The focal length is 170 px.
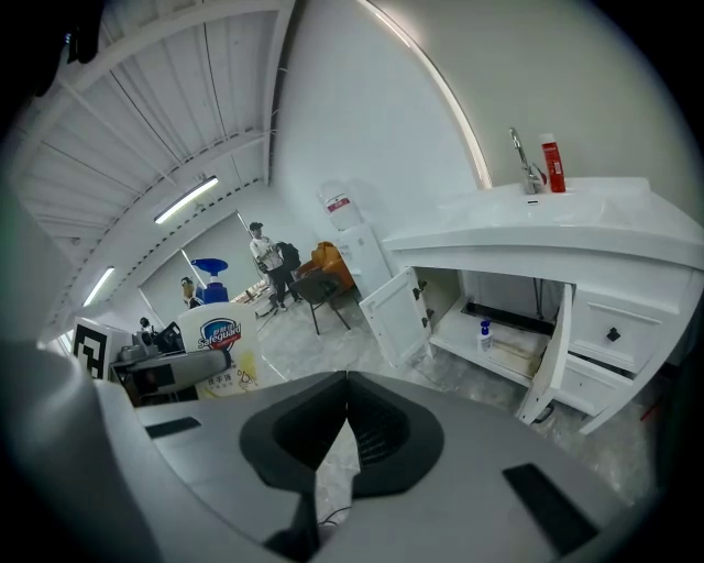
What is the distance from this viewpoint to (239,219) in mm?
3242

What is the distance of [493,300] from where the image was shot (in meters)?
0.87

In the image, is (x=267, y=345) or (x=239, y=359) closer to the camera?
(x=239, y=359)

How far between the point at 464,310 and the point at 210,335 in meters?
1.13

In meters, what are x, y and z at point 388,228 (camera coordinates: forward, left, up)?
(1.342, -0.324, 0.507)

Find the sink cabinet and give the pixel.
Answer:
[494, 319]

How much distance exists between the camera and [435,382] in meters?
0.82

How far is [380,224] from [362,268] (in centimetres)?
42.8

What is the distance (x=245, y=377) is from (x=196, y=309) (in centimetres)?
9.1

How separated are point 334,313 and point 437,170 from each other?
1.76 metres

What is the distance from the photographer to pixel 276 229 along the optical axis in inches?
141.70

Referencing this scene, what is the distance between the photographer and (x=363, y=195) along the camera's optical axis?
1.34 meters

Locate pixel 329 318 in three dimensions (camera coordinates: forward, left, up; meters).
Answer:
(2.025, 0.259, -0.374)

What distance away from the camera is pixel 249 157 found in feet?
7.41

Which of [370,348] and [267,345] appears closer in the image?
[370,348]

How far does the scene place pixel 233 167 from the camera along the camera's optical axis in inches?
89.07

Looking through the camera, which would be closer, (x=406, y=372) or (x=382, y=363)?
(x=406, y=372)

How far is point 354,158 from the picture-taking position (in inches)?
45.67
